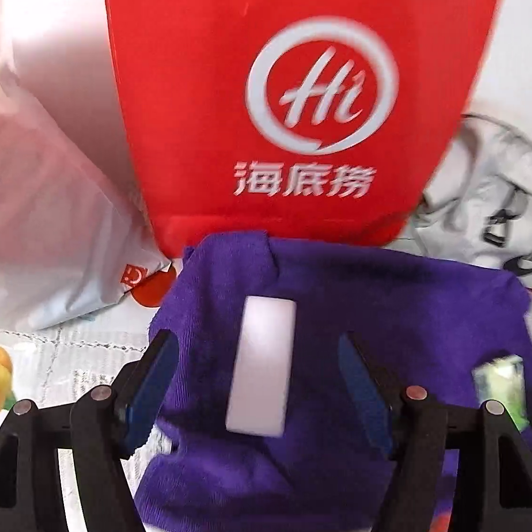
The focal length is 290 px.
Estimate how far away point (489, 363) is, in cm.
18.9
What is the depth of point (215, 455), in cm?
13.1
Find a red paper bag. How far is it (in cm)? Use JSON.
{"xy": [263, 73], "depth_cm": 12.8}
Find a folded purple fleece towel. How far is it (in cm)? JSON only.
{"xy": [396, 324], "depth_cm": 23.0}
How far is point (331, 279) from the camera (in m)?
0.243
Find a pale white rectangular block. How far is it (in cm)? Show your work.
Location: (262, 367)
Endpoints: (234, 362), (291, 370)
Size in pixels = √((291 − 234)² + (370 − 362)²) = 58 px
Physical size ≈ 3.2 cm
Depth = focal length × physical size ÷ size in pixels = 290 × 3.2 ÷ 58 = 16.0 cm
